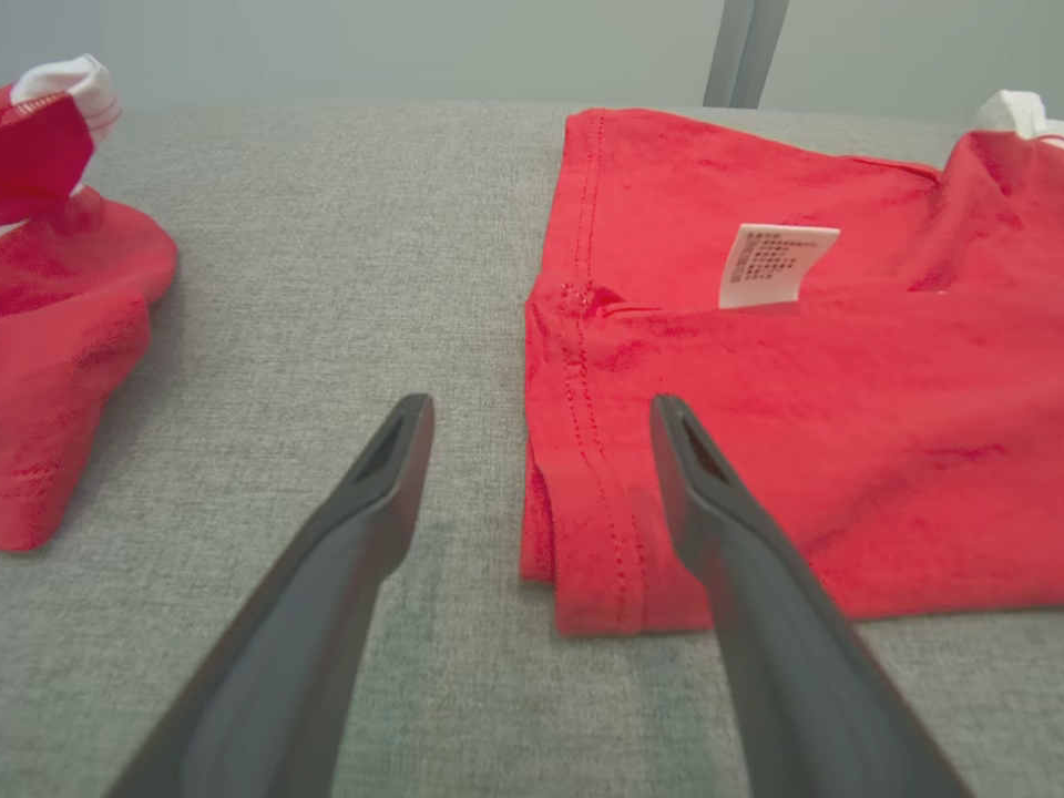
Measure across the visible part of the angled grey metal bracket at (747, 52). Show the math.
True size ≈ 6.1 cm
Edge pixels: (715, 46), (772, 58)
Size in pixels = √((772 − 715)² + (58 − 46)²) = 58 px
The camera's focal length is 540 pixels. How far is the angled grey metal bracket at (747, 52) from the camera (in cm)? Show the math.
Distance from the camera = focal length × true size ÷ size in pixels = 540 × 6.1 ÷ 58 = 56.8 cm
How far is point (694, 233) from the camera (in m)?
0.20
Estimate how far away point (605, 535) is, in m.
0.12
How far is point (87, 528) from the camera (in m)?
0.12
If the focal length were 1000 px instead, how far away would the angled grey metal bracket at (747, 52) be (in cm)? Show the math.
Distance from the camera = focal length × true size ÷ size in pixels = 1000 × 6.1 ÷ 58 = 105.2 cm
